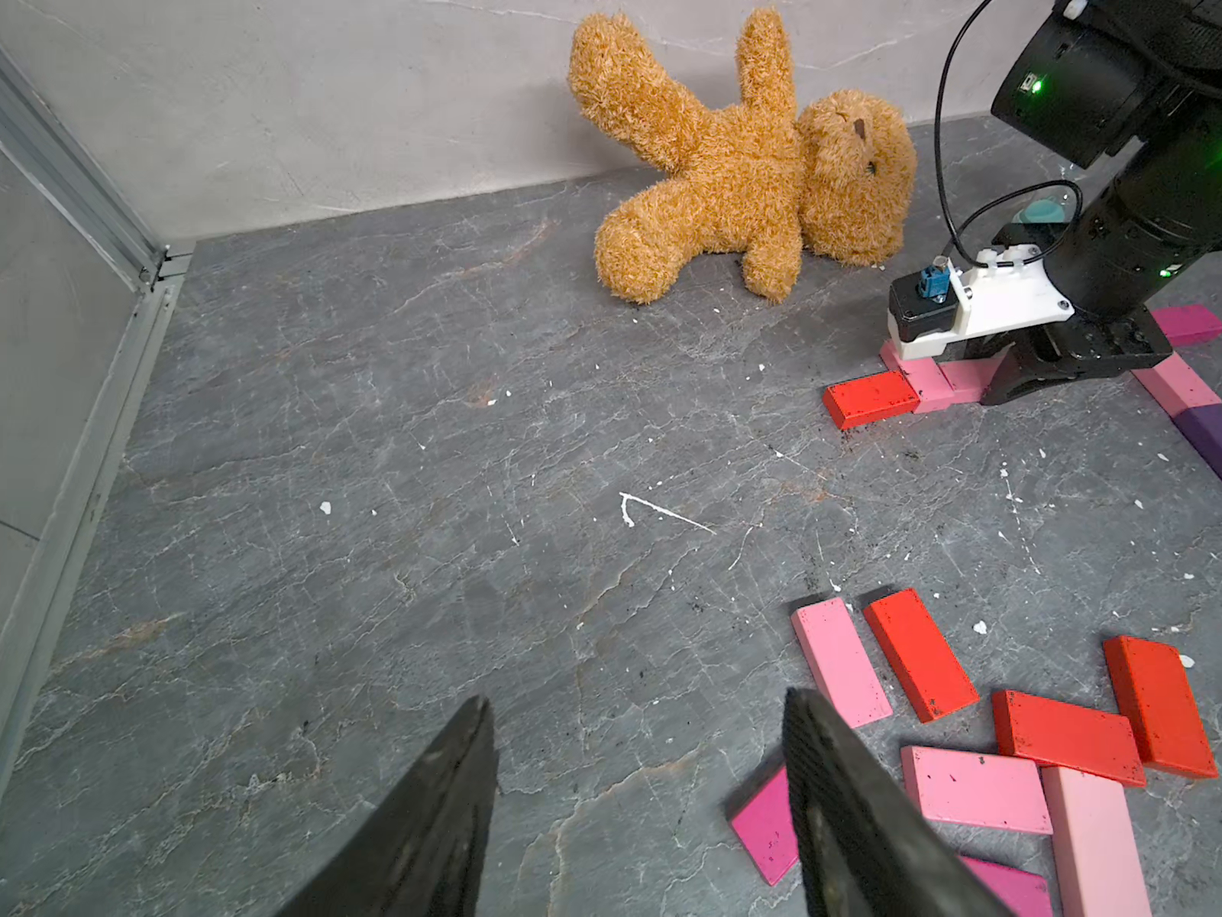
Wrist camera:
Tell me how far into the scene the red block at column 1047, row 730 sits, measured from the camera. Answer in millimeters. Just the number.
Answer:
252
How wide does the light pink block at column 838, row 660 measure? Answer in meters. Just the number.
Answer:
0.030
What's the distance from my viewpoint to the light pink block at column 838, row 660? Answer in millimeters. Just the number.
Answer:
272
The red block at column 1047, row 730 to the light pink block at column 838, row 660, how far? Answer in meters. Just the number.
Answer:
0.101
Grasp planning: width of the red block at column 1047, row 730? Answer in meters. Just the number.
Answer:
0.029
